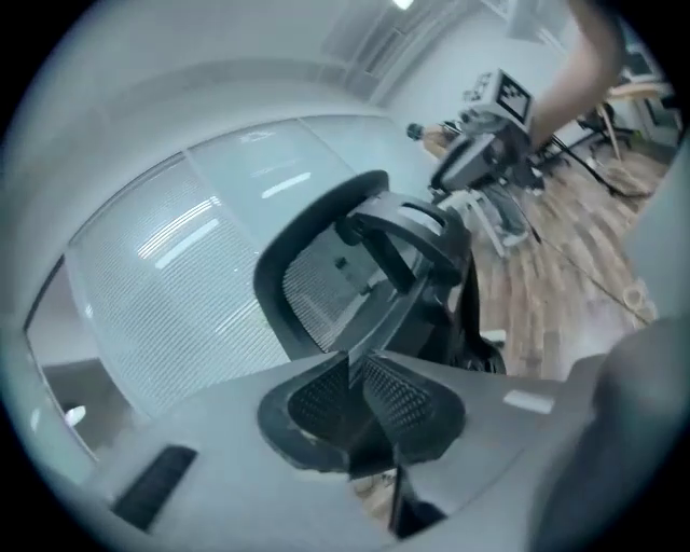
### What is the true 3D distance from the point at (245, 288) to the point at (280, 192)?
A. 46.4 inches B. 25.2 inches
B

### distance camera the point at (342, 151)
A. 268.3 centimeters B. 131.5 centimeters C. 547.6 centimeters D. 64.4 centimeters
B

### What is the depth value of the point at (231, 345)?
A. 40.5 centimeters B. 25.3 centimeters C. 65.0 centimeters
C

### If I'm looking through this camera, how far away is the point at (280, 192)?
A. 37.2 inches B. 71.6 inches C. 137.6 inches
A

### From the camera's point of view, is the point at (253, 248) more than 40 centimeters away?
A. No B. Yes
B

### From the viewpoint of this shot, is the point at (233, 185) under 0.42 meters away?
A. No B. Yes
A

